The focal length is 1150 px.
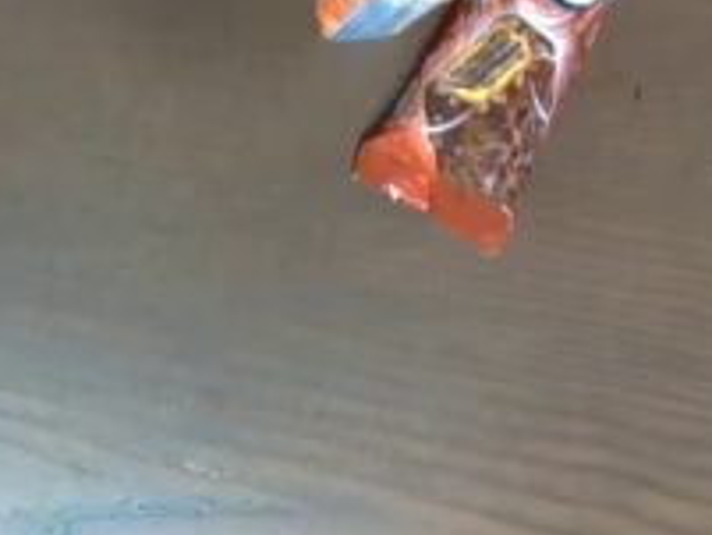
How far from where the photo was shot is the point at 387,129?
1.186 ft

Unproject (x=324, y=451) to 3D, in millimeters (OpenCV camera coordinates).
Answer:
(-12, 58, 370)

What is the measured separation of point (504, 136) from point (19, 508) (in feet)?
0.610

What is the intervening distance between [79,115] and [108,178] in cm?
2.2

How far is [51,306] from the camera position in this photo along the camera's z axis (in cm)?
35.2

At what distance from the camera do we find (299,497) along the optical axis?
36.9 centimetres

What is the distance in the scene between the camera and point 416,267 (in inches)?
14.73

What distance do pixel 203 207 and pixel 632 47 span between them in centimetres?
14.3

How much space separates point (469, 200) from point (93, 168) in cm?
11.4

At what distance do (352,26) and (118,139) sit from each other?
80 mm

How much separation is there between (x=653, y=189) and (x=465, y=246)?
0.061 meters

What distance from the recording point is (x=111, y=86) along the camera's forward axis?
0.355m

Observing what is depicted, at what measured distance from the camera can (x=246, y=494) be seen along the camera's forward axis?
0.365 m

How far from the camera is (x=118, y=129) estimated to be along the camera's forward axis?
13.99 inches

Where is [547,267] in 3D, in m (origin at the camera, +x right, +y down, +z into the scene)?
(0.057, 0.000, 0.382)

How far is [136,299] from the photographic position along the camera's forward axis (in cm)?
35.8

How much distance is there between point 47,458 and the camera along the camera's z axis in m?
0.353

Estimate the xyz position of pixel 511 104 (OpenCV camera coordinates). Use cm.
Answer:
(4.3, -4.8, 35.2)
